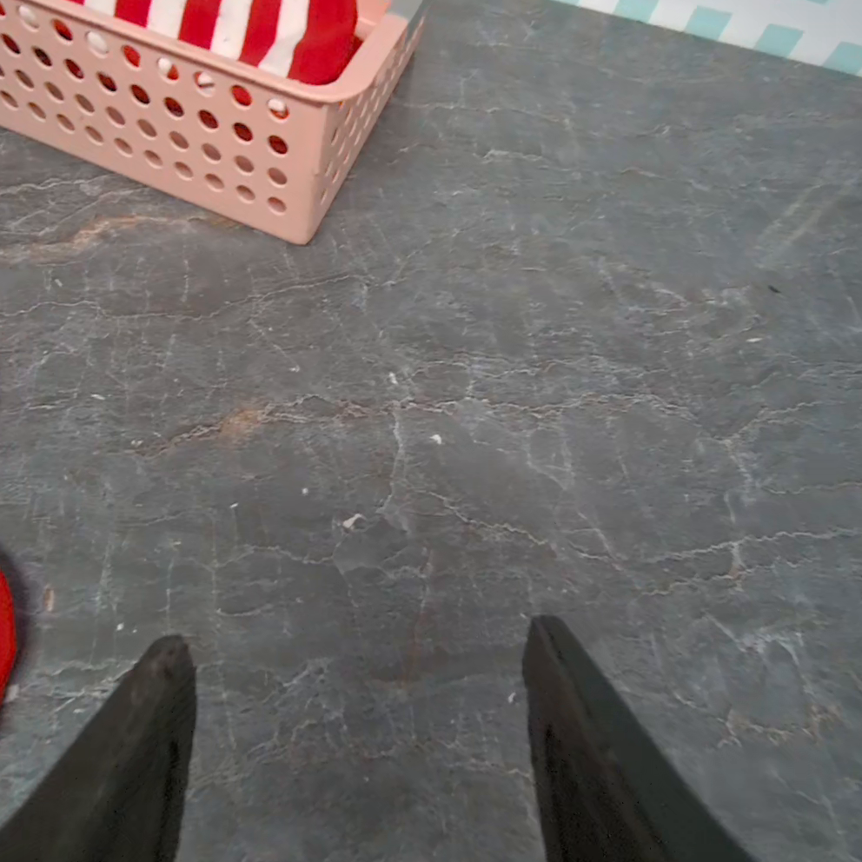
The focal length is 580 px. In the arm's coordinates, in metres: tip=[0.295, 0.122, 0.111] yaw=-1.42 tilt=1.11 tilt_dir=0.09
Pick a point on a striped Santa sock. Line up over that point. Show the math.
Striped Santa sock: at (279, 22)
Spot straight below the gripper: (309, 742)
Offset right in the picture ≈ -0.033 m
Offset up in the picture ≈ 0.286 m
Picture right, in the arm's axes = (cos(yaw), sin(yaw)) = (cos(-1.42), sin(-1.42)) = (0.150, -0.989)
Picture up, in the arm's axes = (-sin(yaw), cos(yaw)) = (0.989, 0.150)
Move = offset right × picture right + offset up × picture up = -0.033 × (0.150, -0.989) + 0.286 × (0.989, 0.150) = (0.278, 0.076) m
Goal = tip + move = (0.295, 0.122) + (0.278, 0.076) = (0.573, 0.198) m
Distance to move = √(0.278² + 0.076²) = 0.288 m
Lined up before moving (within 0.02 m)? 0.288 ≥ 0.02, so no
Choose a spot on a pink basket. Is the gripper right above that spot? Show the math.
Pink basket: at (244, 141)
Spot straight below the gripper: (309, 742)
Offset right in the picture ≈ -0.040 m
Offset up in the picture ≈ 0.188 m
Picture right, in the arm's axes = (cos(yaw), sin(yaw)) = (cos(-1.42), sin(-1.42)) = (0.150, -0.989)
Picture up, in the arm's axes = (-sin(yaw), cos(yaw)) = (0.989, 0.150)
Move = offset right × picture right + offset up × picture up = -0.040 × (0.150, -0.989) + 0.188 × (0.989, 0.150) = (0.180, 0.068) m
Goal = tip + move = (0.295, 0.122) + (0.180, 0.068) = (0.475, 0.190) m
Distance to move = √(0.180² + 0.068²) = 0.192 m
Lined up (within 0.02 m)? 0.192 ≥ 0.02, so no
